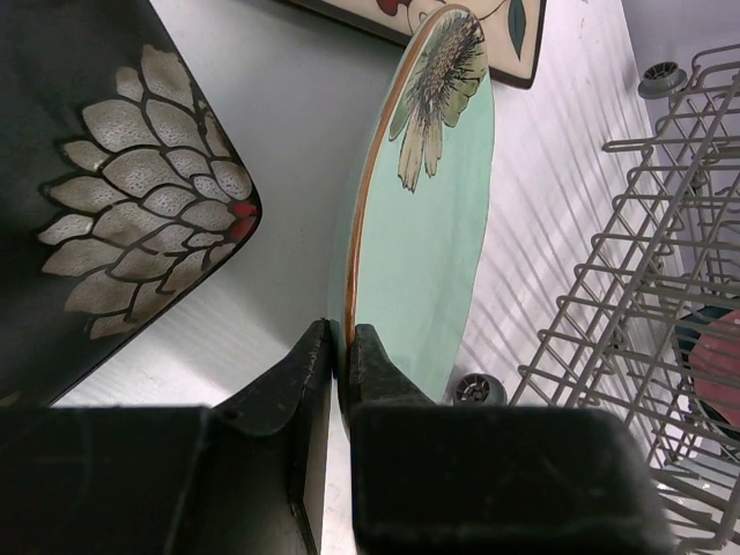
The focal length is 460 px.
**which of the point at column 79, row 216 and the point at column 563, row 371 does the camera see from farther away
(A) the point at column 79, row 216 (B) the point at column 563, row 371**
(B) the point at column 563, row 371

**What's the camera's distance to the point at column 353, row 279?
(A) 7.0 cm (B) 11.8 cm (C) 2.4 cm (D) 4.1 cm**
(B) 11.8 cm

**Could you work out the distance between the point at column 379, row 73 and the point at column 360, row 132?
(A) 5.5 cm (B) 9.1 cm (C) 3.3 cm**
(C) 3.3 cm

**Is the point at column 379, row 73 less than 10 cm out from the lens?
(A) No (B) Yes**
(A) No

